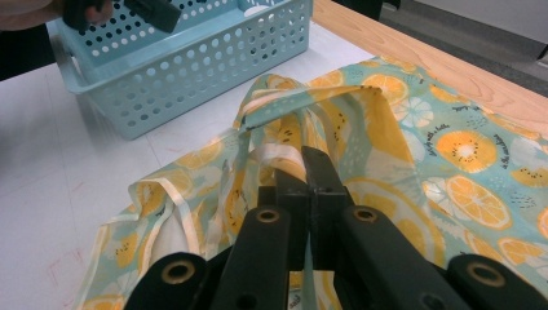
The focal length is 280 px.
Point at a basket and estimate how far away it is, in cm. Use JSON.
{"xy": [145, 72], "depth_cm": 27.6}
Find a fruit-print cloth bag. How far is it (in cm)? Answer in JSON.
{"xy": [438, 163], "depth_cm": 25.3}
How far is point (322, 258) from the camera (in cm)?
7.8
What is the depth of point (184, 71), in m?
0.301
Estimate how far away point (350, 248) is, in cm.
6.4
